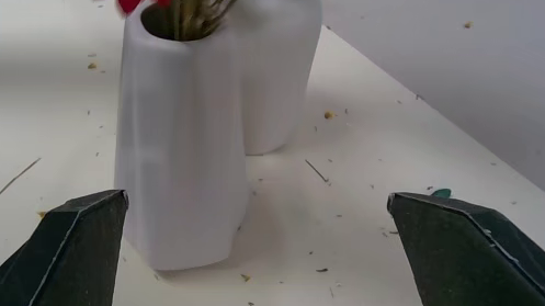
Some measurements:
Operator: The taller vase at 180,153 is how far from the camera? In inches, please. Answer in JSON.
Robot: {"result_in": 7.1}
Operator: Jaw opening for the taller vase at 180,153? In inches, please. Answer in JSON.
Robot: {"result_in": 2.2}
